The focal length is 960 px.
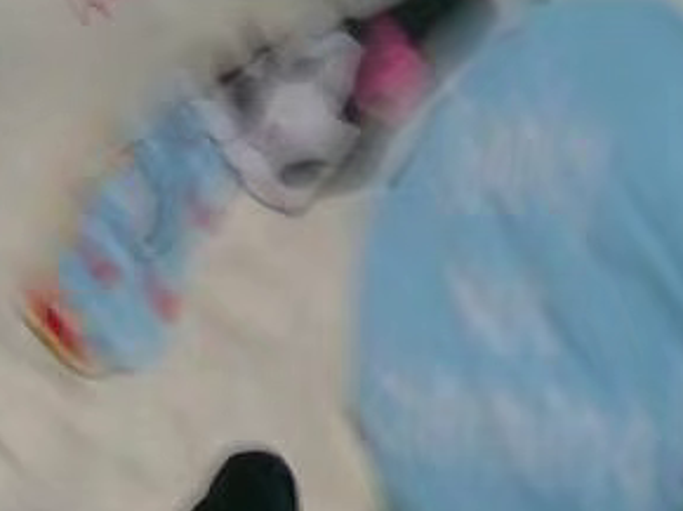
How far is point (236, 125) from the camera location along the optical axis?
0.422m

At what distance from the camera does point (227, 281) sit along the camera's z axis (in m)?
0.368

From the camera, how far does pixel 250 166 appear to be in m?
0.399

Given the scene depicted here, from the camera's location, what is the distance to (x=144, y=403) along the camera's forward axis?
35.9 centimetres

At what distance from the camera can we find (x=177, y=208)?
0.410 metres

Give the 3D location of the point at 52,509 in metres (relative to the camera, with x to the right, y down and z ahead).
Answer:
(-0.103, 0.092, 0.353)

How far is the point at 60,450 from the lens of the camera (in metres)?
0.370

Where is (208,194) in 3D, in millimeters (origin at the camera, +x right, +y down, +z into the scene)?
(-53, -24, 405)

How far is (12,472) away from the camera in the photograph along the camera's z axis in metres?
0.377

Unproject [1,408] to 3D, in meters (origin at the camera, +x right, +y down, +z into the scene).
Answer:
(-0.136, 0.063, 0.403)

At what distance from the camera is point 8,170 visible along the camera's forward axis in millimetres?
515

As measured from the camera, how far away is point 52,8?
59.3cm
